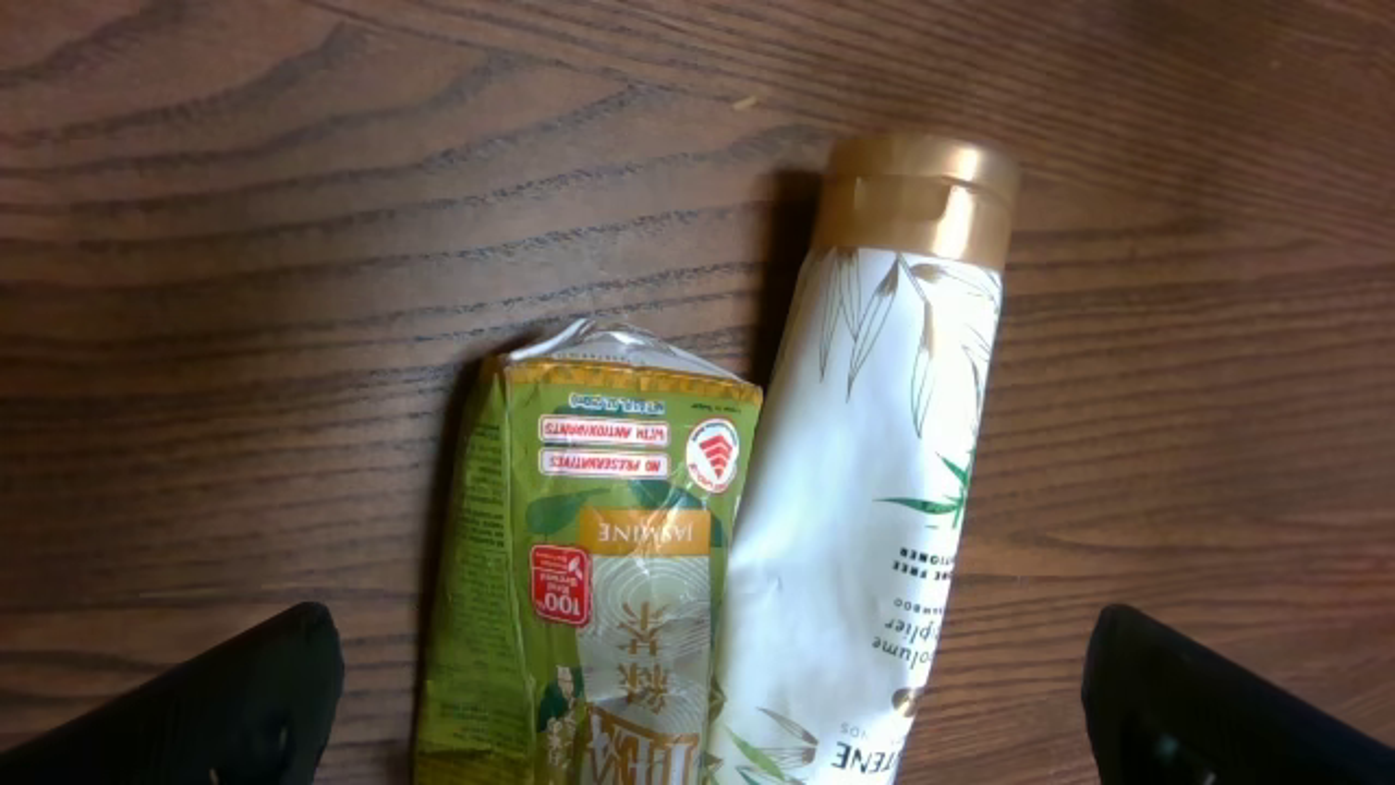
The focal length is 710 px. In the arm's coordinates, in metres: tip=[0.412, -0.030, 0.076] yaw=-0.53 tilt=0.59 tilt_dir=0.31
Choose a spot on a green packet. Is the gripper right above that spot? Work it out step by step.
Green packet: pixel (607, 421)
Spot straight below the gripper: (609, 571)
Gap right in the picture ≈ 0.000 m
Gap up in the picture ≈ 0.028 m
Picture right, in the arm's axes = (cos(yaw), sin(yaw)) = (cos(-0.53), sin(-0.53)) = (0.863, -0.506)
Picture up, in the arm's axes = (-sin(yaw), cos(yaw)) = (0.506, 0.863)
Move = gap right · picture right + gap up · picture up = 0.000 · (0.863, -0.506) + 0.028 · (0.506, 0.863) = (0.014, 0.024) m
Goal = tip + move = (0.412, -0.030) + (0.014, 0.024) = (0.426, -0.006) m
Length of the move = √(0.014² + 0.024²) = 0.028 m
Lined up (within 0.02 m)? 0.028 ≥ 0.02, so no
